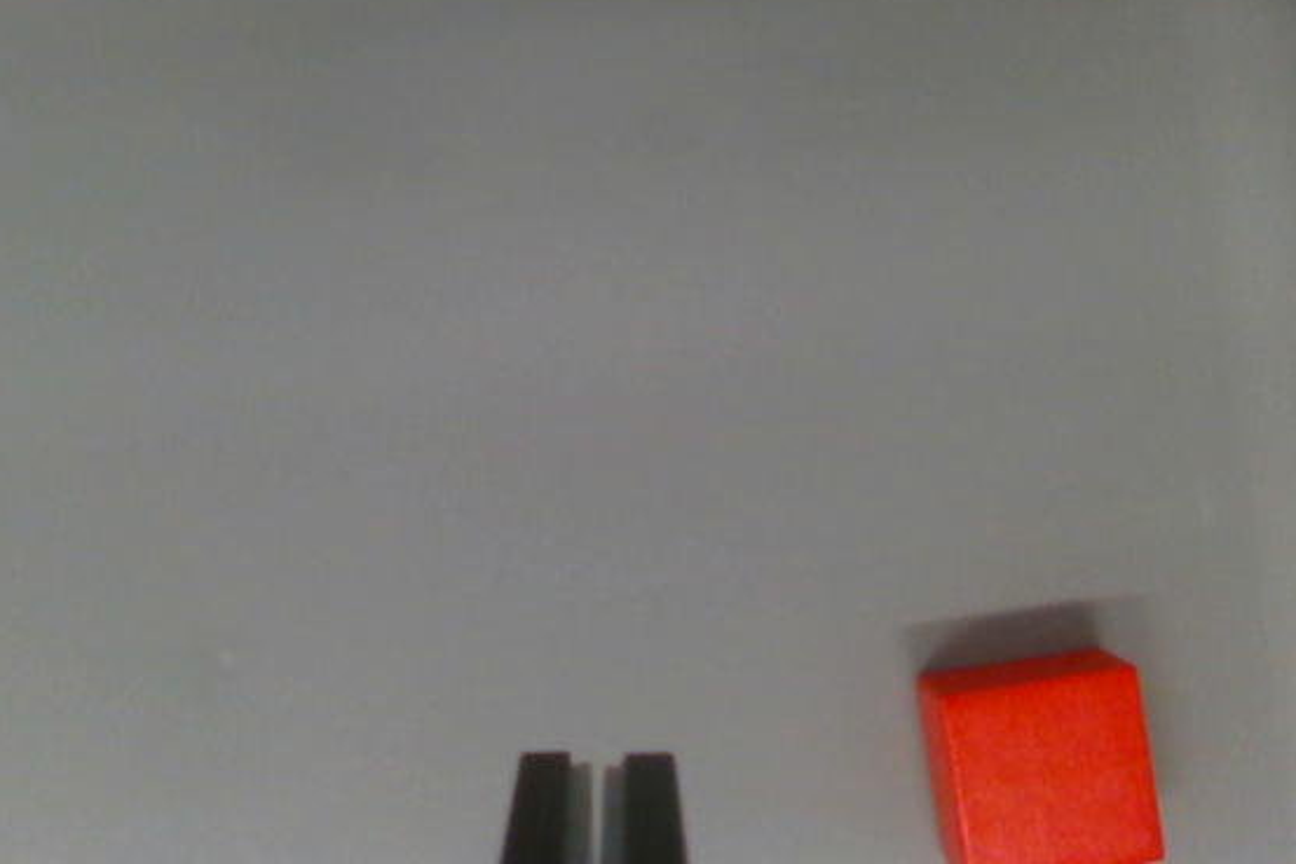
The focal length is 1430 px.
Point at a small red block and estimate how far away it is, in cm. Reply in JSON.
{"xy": [1039, 748], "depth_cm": 31.7}
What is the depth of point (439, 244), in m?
0.331
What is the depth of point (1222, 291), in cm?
34.0
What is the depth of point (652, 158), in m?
0.334
